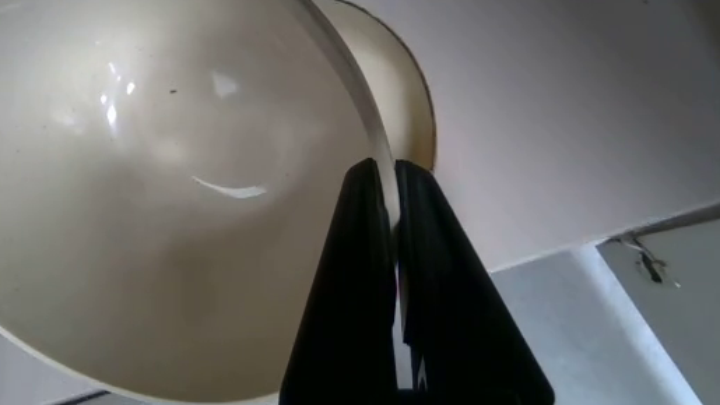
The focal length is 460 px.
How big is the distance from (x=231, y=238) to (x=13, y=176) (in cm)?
7.7

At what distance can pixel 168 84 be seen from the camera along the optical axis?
0.164m

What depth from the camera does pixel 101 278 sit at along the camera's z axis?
0.171 m

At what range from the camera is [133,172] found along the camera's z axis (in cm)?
17.8

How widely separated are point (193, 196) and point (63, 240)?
48mm

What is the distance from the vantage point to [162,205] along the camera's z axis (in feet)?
0.592

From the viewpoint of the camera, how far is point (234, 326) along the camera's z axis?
0.544 feet

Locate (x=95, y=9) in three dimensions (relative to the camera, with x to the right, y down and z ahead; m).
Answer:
(-0.084, -0.062, 0.143)

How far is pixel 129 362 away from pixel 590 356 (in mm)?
486

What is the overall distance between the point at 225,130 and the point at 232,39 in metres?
0.035

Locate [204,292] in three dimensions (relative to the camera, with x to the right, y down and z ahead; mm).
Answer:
(-58, 34, 174)

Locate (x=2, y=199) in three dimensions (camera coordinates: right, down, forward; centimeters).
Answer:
(-12.3, -0.1, 15.6)

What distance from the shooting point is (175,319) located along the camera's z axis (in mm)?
170

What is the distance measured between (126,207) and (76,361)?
5.7 centimetres

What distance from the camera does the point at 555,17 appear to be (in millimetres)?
176

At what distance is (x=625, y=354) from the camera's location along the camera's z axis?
0.494 meters

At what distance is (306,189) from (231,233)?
3.8 centimetres

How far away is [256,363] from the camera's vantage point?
6.03 inches
